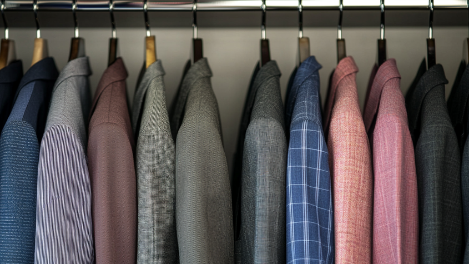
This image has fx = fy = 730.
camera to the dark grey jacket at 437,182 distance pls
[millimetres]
about 1524 millimetres
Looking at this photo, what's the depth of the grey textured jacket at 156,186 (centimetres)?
about 156.5 centimetres
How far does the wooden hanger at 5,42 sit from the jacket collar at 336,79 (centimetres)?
about 81.9 centimetres
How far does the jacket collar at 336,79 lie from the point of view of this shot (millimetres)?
about 1712 millimetres
